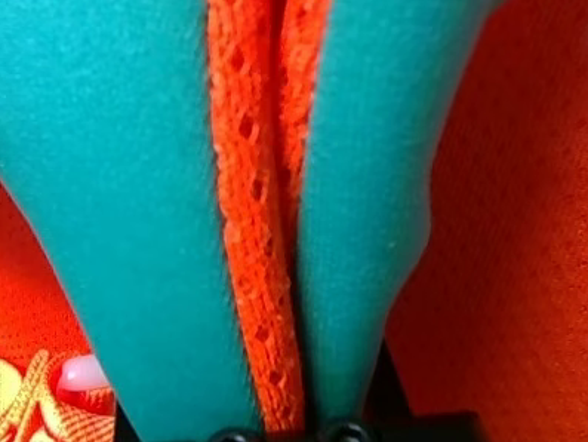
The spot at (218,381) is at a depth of 72 mm.
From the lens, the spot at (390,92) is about 59 mm away.
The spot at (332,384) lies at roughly 78 mm from the camera.
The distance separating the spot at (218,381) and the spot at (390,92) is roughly 40 mm.
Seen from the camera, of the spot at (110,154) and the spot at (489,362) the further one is the spot at (489,362).
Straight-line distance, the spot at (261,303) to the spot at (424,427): 27 mm.
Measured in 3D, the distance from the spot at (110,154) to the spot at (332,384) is 42 mm.
